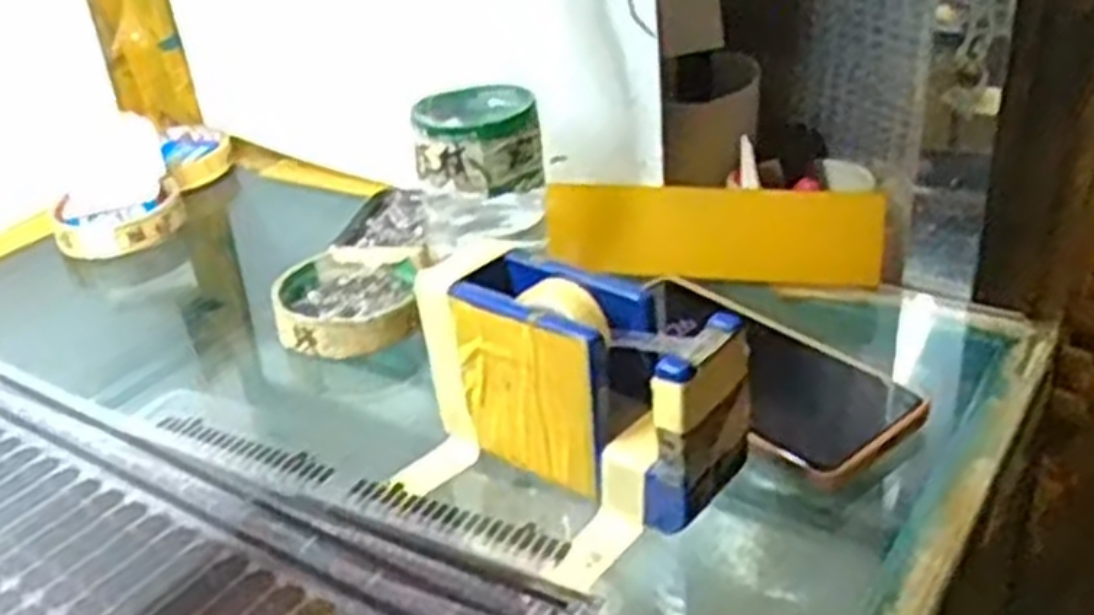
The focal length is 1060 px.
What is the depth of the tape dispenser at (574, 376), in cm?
43.4
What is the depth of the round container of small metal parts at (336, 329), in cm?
58.2
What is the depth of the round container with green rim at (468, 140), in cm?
54.6
